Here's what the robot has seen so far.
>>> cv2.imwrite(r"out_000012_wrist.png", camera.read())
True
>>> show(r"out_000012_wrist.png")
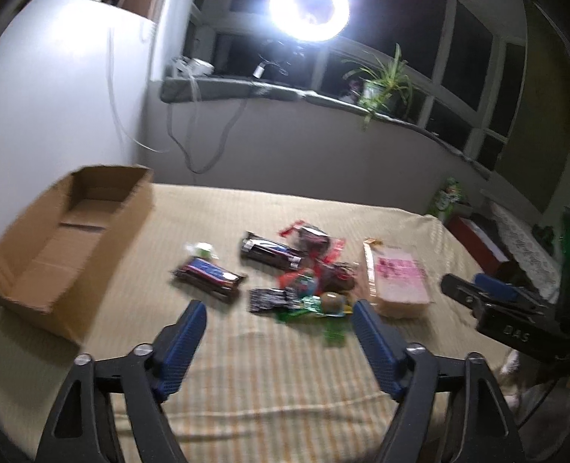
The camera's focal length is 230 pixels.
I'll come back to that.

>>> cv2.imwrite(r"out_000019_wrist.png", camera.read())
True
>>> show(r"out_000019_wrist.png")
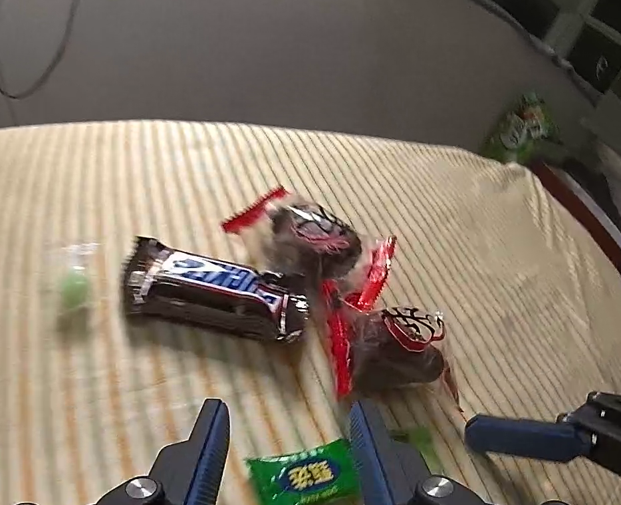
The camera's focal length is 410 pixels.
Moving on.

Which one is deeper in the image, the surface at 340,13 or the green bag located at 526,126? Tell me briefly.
The green bag located at 526,126 is farther.
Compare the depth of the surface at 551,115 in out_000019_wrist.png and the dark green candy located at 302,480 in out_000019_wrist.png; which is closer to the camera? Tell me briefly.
The dark green candy located at 302,480 in out_000019_wrist.png, by the look of it.
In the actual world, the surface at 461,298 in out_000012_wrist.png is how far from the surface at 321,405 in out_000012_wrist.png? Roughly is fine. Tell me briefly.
Straight line: 15 cm.
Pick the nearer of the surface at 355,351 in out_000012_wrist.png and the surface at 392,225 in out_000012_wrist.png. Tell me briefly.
Closer: the surface at 355,351 in out_000012_wrist.png
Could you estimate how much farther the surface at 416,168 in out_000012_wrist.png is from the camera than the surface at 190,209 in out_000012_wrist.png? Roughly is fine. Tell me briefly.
Around 46 cm deeper.
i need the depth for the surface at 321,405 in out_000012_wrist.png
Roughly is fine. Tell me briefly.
Approximately 15 cm.
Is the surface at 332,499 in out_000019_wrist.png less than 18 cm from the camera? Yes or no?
Yes.
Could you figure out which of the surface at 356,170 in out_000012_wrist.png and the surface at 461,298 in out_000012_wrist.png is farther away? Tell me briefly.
Probably the surface at 356,170 in out_000012_wrist.png.
